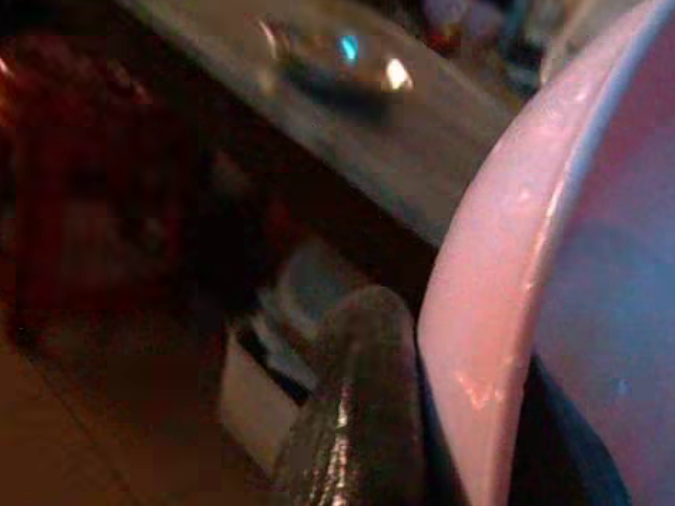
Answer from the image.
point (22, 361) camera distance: 100.5 cm.
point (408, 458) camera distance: 5.6 cm.
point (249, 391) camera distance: 95.4 cm.
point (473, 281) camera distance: 6.9 cm.
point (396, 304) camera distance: 8.2 cm.
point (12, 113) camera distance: 88.3 cm.
